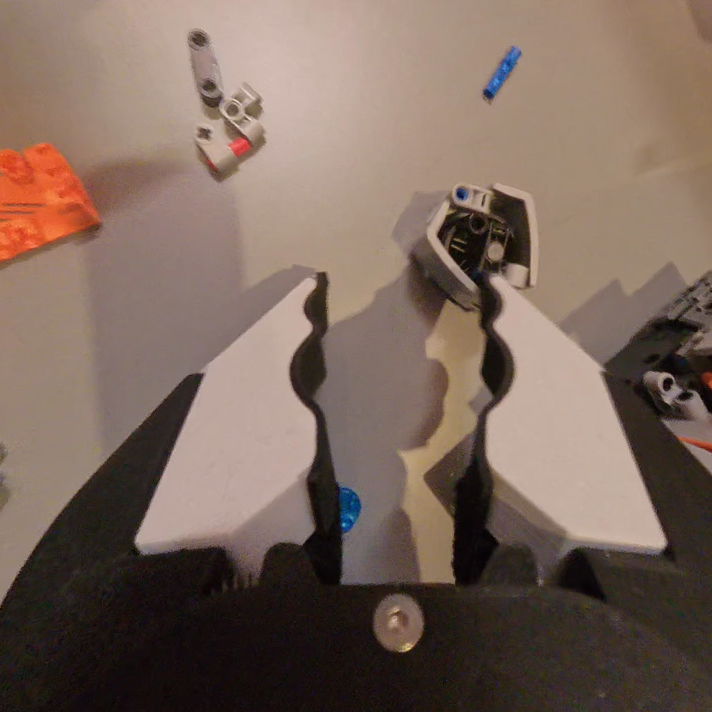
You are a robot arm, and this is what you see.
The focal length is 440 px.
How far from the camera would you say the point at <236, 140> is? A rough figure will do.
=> I'd say 6 in.
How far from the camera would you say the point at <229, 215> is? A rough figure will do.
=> I'd say 6 in.
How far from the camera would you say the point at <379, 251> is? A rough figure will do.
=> I'd say 7 in.
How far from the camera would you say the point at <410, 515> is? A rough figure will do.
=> I'd say 7 in.
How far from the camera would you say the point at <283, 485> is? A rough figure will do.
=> I'd say 3 in.
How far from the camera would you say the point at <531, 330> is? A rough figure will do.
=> I'd say 4 in.
